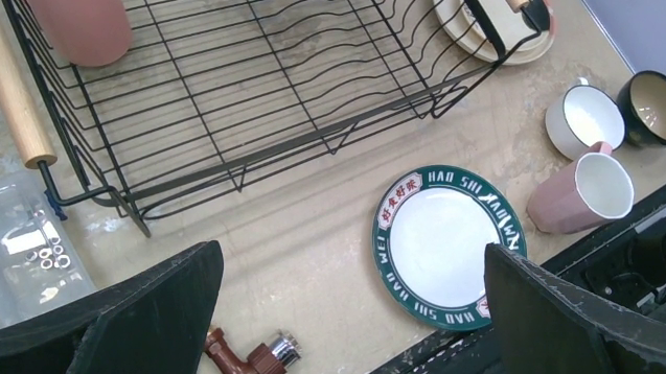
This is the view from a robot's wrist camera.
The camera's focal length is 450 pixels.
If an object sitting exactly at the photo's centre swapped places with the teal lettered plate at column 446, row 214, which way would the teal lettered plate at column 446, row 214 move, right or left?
left

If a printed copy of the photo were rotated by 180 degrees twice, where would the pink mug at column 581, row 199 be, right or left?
right

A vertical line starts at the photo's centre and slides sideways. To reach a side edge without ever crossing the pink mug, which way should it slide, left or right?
left

